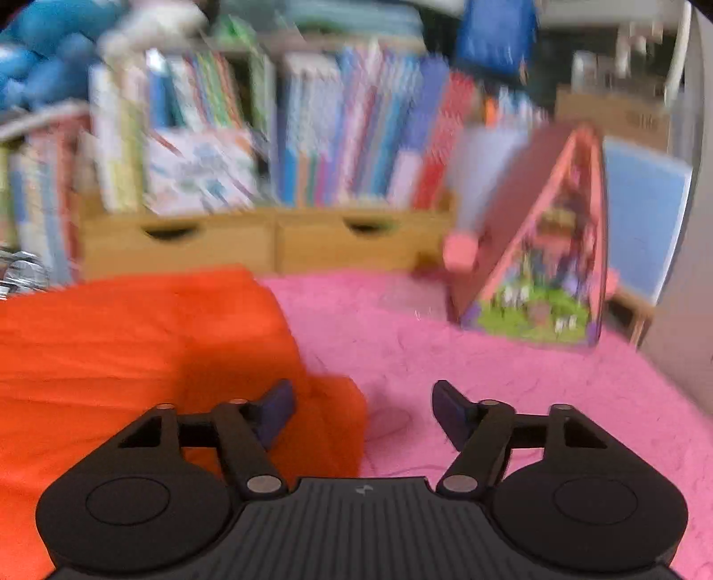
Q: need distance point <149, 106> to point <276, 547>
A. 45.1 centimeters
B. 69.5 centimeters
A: A.
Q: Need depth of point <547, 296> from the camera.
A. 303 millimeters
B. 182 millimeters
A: A.
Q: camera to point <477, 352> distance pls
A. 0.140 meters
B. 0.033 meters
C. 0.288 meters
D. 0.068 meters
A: C.
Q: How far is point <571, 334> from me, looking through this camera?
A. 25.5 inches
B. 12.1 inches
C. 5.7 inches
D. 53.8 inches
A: B.
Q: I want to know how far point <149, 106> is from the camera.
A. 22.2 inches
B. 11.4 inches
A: B.
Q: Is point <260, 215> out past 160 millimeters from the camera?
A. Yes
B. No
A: A.
